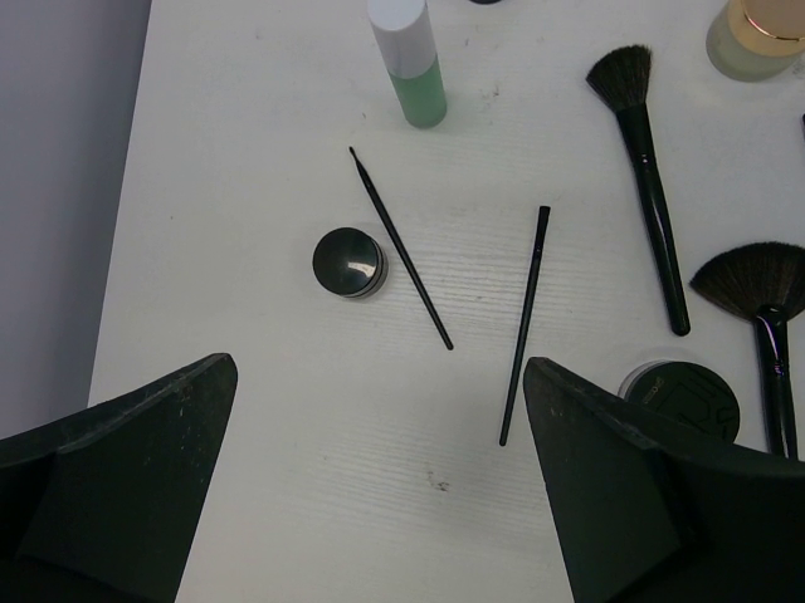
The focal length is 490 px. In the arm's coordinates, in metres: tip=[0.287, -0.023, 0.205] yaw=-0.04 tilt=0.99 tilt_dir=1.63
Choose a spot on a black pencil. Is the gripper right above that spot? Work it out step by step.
Black pencil: at (361, 170)
Where the gripper would land: (432, 361)
Offset right in the image ≈ -0.051 m
Offset up in the image ≈ 0.137 m
Image right, in the arm's axes = (cos(yaw), sin(yaw)) = (cos(-0.04), sin(-0.04)) = (0.999, -0.040)
Image up, in the arm's axes = (-sin(yaw), cos(yaw)) = (0.040, 0.999)
Move = offset right * image right + offset up * image up = -0.051 * (0.999, -0.040) + 0.137 * (0.040, 0.999) = (-0.045, 0.139) m
Goal = tip + move = (0.287, -0.023) + (-0.045, 0.139) = (0.242, 0.116) m
Distance to move = sqrt((-0.045)^2 + 0.139^2) = 0.146 m
Lined up (within 0.02 m)? 0.146 >= 0.02, so no
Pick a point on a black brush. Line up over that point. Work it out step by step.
Black brush: at (619, 76)
Where the gripper would land: (432, 361)
Offset right in the image ≈ 0.124 m
Offset up in the image ≈ 0.185 m
Image right, in the arm's axes = (cos(yaw), sin(yaw)) = (cos(-0.04), sin(-0.04)) = (0.999, -0.040)
Image up, in the arm's axes = (-sin(yaw), cos(yaw)) = (0.040, 0.999)
Move = offset right * image right + offset up * image up = 0.124 * (0.999, -0.040) + 0.185 * (0.040, 0.999) = (0.131, 0.180) m
Goal = tip + move = (0.287, -0.023) + (0.131, 0.180) = (0.418, 0.157) m
Distance to move = sqrt(0.131^2 + 0.180^2) = 0.223 m
Lined up already (within 0.02 m)? 0.223 >= 0.02, so no
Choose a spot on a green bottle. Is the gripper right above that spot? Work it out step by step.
Green bottle: at (400, 21)
Where the gripper would land: (432, 361)
Offset right in the image ≈ -0.005 m
Offset up in the image ≈ 0.165 m
Image right, in the arm's axes = (cos(yaw), sin(yaw)) = (cos(-0.04), sin(-0.04)) = (0.999, -0.040)
Image up, in the arm's axes = (-sin(yaw), cos(yaw)) = (0.040, 0.999)
Move = offset right * image right + offset up * image up = -0.005 * (0.999, -0.040) + 0.165 * (0.040, 0.999) = (0.002, 0.165) m
Goal = tip + move = (0.287, -0.023) + (0.002, 0.165) = (0.289, 0.142) m
Distance to move = sqrt(0.002^2 + 0.165^2) = 0.165 m
Lined up (within 0.02 m)? 0.165 >= 0.02, so no
